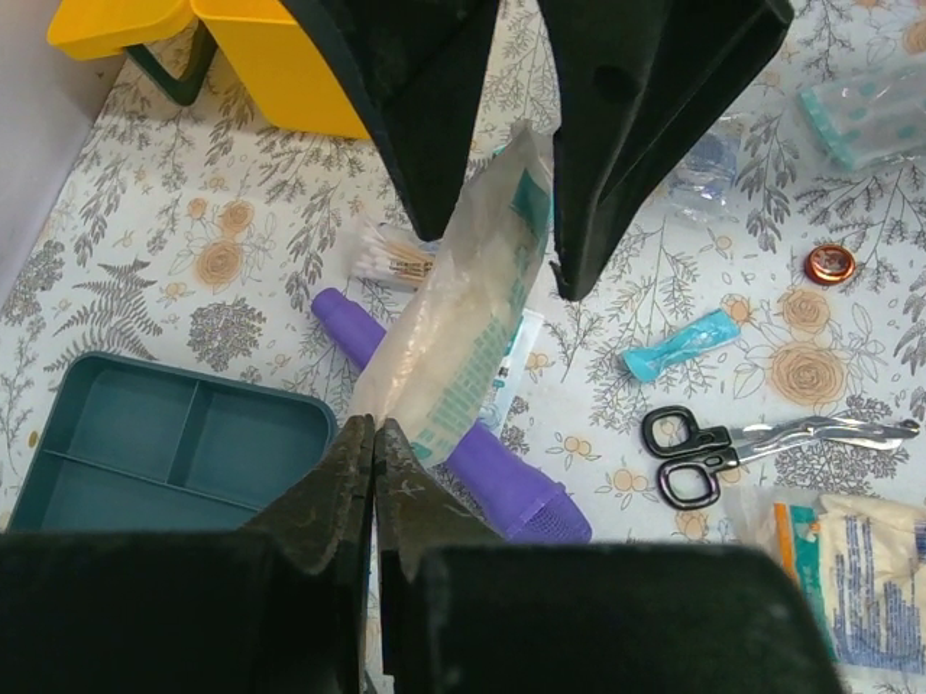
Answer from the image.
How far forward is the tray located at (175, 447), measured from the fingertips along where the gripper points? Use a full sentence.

Counting only the direction the gripper points, the tray located at (175, 447) is ahead of the jaw tips by 0.145 meters.

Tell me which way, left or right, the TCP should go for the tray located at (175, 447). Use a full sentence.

Measured against the claw, the tray located at (175, 447) lies left.

